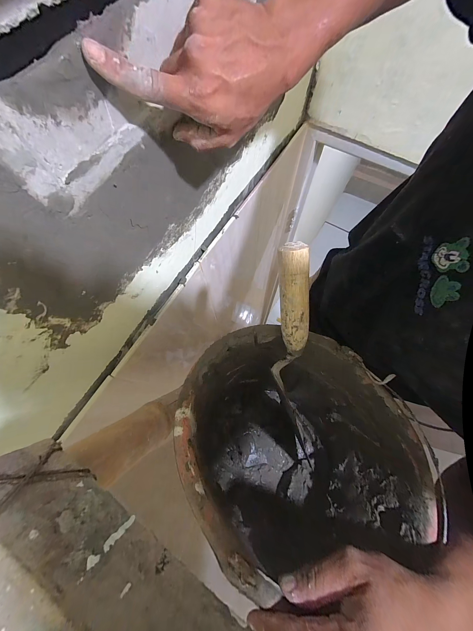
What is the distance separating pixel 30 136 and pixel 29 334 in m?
0.17

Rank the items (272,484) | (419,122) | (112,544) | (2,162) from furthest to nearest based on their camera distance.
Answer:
(419,122) > (272,484) > (2,162) > (112,544)

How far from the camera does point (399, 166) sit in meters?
0.57

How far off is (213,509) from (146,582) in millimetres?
101

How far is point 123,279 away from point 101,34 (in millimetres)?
220

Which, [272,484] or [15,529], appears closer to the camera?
[15,529]

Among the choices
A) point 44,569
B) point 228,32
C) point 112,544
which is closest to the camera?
point 44,569

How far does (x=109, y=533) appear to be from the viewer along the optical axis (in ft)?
0.42

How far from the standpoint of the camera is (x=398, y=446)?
0.28 metres

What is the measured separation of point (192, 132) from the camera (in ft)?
0.80

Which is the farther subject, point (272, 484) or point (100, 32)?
point (272, 484)

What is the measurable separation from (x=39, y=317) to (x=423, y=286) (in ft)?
1.24

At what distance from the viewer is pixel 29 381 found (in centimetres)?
25.8

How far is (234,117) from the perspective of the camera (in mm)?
225

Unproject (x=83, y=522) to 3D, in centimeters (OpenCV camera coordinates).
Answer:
(-8.4, 11.4, 12.7)

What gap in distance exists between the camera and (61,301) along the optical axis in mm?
245

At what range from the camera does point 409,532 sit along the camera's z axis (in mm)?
234

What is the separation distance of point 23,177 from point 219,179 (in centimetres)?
29.2

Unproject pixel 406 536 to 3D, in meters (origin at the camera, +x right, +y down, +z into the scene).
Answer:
(0.171, 0.221, 0.233)

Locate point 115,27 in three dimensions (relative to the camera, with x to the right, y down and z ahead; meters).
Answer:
(-0.095, -0.224, 0.181)

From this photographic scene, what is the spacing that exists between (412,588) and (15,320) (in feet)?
1.28

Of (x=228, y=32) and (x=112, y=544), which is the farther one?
(x=228, y=32)

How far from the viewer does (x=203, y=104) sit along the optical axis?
20.7 centimetres
